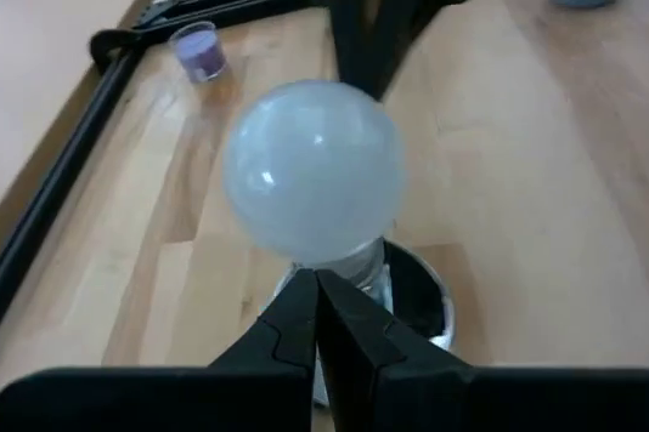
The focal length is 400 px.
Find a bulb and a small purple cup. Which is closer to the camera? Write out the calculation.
Bulb: at (315, 154), depth ≈ 12.4 cm
Small purple cup: at (193, 41), depth ≈ 41.9 cm
Comparison: 12.4 < 41.9
Answer: bulb
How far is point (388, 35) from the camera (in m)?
0.143
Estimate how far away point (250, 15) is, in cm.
48.2
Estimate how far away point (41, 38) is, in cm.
65.0
